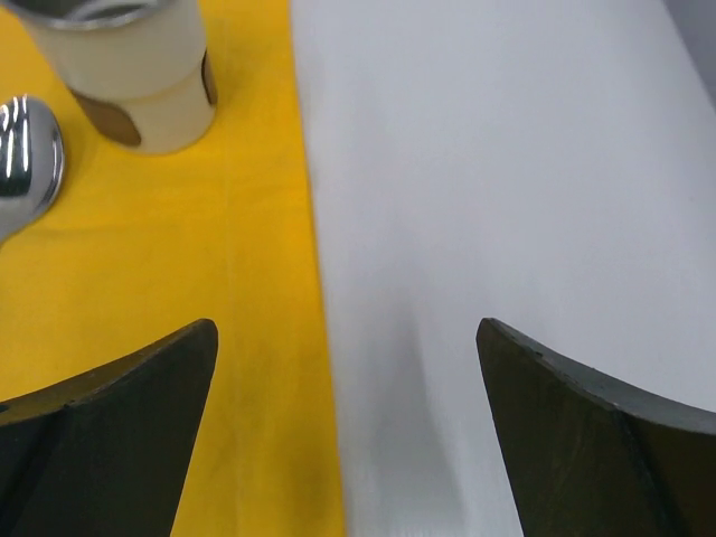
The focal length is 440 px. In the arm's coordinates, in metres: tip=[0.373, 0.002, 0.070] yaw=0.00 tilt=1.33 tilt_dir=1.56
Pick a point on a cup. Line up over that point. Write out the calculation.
Cup: pixel (130, 58)
Spot straight below the gripper: (338, 370)
Offset right in the picture: about -0.091 m
Offset up in the picture: about 0.106 m
Picture right, in the arm's axes = (cos(yaw), sin(yaw)) = (cos(0.00), sin(0.00)) = (1.000, 0.000)
Picture up, in the arm's axes = (-sin(yaw), cos(yaw)) = (0.000, 1.000)
Move = offset right * picture right + offset up * picture up = -0.091 * (1.000, 0.000) + 0.106 * (0.000, 1.000) = (-0.091, 0.106) m
Target = tip + move = (0.373, 0.002) + (-0.091, 0.106) = (0.282, 0.108) m
Length of the move = sqrt((-0.091)^2 + 0.106^2) = 0.140 m
Lined up before moving (within 0.02 m)? 0.140 >= 0.02, so no
